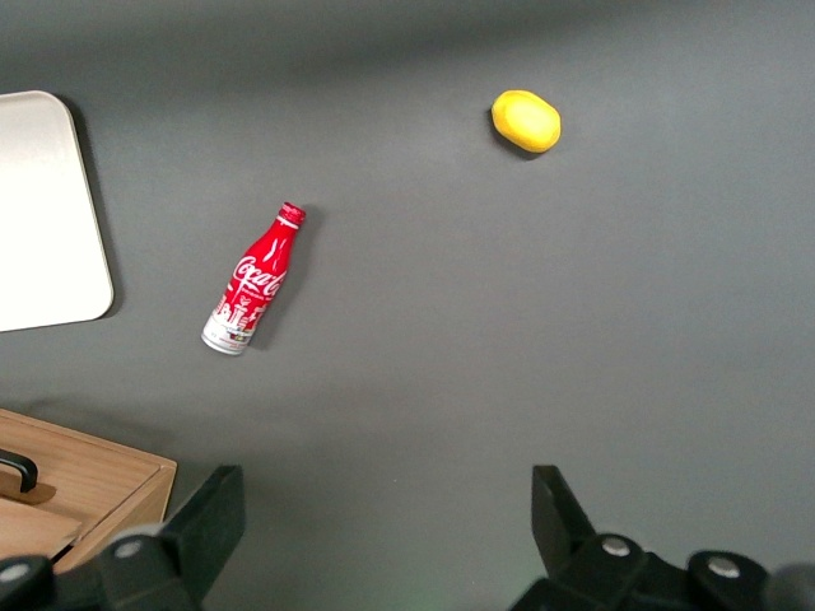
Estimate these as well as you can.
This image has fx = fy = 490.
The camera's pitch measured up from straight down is 10°.
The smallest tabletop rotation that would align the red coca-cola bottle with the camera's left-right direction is 60°.
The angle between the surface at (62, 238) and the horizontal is 0°.
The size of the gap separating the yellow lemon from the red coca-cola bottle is 24 cm.
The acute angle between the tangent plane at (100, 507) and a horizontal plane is 87°.
